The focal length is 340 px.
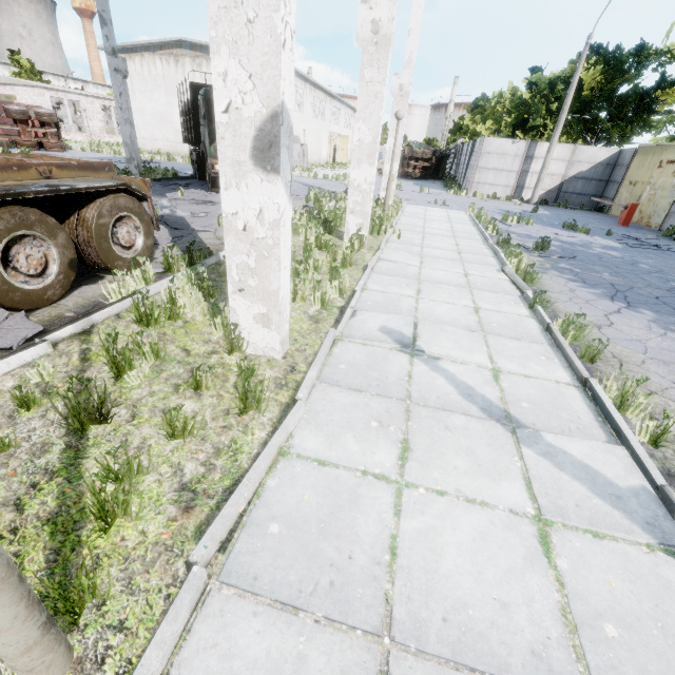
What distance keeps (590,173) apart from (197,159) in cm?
2442

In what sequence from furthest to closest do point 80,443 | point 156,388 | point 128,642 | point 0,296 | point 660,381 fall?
point 660,381 > point 0,296 > point 156,388 > point 80,443 > point 128,642

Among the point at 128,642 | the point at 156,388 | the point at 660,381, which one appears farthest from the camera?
the point at 660,381

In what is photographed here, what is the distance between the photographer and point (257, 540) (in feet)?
7.00

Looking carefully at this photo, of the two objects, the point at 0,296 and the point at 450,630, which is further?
the point at 0,296

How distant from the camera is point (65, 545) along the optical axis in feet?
6.60

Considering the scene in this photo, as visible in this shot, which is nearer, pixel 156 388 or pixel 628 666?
pixel 628 666

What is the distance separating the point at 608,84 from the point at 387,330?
83.7 feet

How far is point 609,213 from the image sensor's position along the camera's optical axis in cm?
2156

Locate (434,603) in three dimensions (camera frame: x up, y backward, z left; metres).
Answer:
(-1.51, -1.92, -0.55)

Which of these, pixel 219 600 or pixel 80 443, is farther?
pixel 80 443

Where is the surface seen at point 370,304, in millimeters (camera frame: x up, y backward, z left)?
(550, -5590, -550)

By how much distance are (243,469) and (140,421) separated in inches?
42.3

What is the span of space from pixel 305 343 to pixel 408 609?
115 inches

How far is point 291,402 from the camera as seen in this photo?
3303 millimetres

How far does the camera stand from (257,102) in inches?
109

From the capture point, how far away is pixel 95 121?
40.5 metres

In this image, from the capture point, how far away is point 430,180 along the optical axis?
36.2 m

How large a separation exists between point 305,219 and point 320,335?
6.89m

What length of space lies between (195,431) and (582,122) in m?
30.5

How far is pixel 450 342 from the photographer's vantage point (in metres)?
4.61

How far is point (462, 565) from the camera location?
211 centimetres

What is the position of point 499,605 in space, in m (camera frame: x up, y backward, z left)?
(-1.54, -1.94, -0.93)
